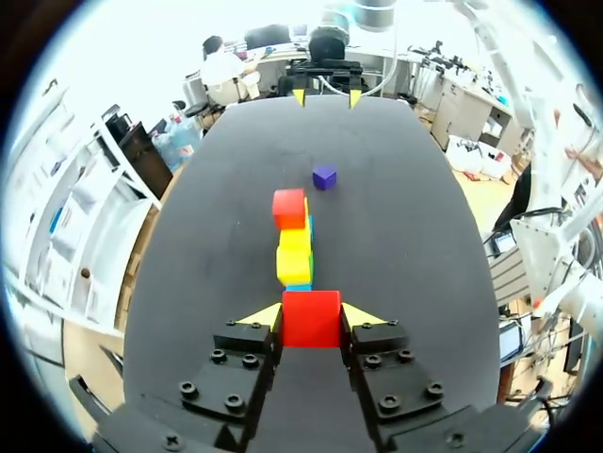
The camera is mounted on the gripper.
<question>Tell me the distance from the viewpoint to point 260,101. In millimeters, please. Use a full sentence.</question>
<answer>Measured from the camera, point 260,101 is 610 mm away.</answer>
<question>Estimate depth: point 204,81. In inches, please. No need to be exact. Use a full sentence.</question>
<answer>In this image, the depth of point 204,81 is roughly 52 in.</answer>
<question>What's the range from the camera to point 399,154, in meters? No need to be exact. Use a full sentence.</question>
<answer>From the viewpoint of this photo, point 399,154 is 0.40 m away.</answer>
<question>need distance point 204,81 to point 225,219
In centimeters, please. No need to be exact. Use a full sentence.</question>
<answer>In the real scene, point 204,81 and point 225,219 are separated by 195 cm, point to point.</answer>
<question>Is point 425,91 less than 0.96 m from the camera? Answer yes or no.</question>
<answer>No.</answer>
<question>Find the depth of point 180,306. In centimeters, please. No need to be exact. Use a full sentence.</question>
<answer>Looking through the camera, point 180,306 is about 25 cm away.</answer>
